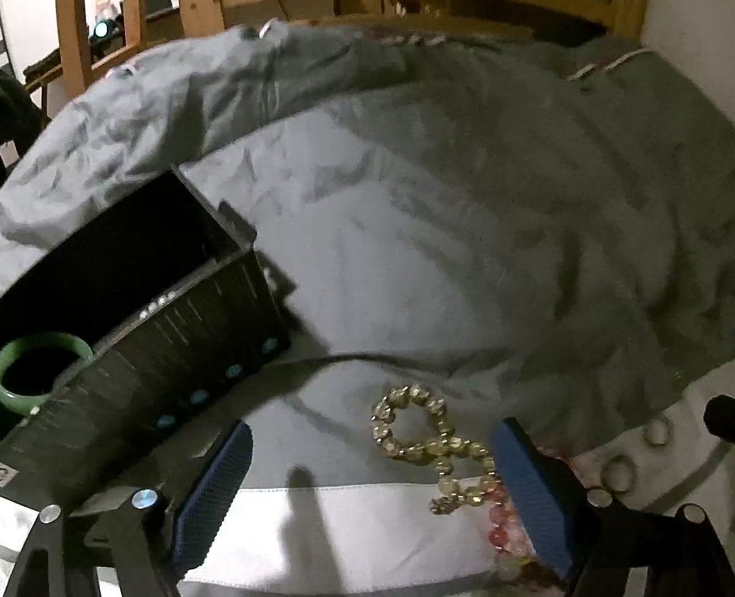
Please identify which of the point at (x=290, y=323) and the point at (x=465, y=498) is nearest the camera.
the point at (x=465, y=498)

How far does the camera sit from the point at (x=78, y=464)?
0.115 meters

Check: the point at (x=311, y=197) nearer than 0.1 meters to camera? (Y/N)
N

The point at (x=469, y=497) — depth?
0.133 meters

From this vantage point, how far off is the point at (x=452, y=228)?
0.221 meters

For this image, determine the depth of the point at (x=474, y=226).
0.223 meters

